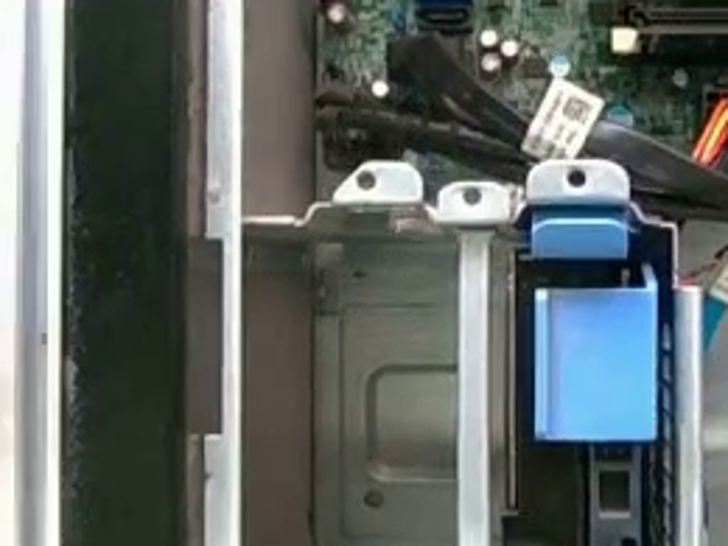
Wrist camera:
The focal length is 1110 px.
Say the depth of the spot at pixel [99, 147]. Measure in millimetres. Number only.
185
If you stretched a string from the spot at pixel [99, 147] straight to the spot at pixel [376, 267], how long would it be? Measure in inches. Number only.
6.8
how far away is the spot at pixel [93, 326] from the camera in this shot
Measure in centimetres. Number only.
18.5
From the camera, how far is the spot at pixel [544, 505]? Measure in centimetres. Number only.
19.3
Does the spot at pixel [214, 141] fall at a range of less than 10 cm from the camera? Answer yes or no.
No.
